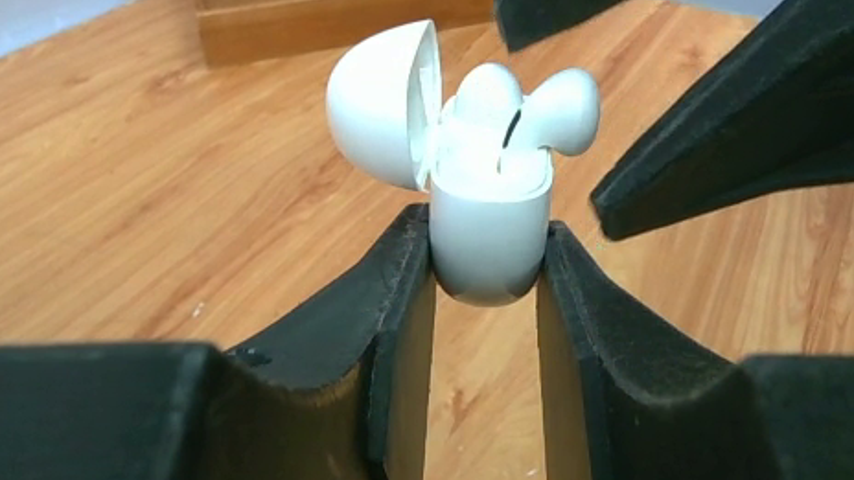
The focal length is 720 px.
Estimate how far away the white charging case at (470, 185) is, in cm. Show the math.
Real span ~ 4.9 cm
Edges: (362, 42), (537, 274)
Span in the image = sqrt((537 - 362)**2 + (274 - 42)**2) = 291 px
Depth = focal length * real span / span in the image = 720 * 4.9 / 291 = 12.1 cm
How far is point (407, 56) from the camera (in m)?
0.121
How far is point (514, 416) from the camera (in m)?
0.324
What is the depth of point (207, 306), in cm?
37.4
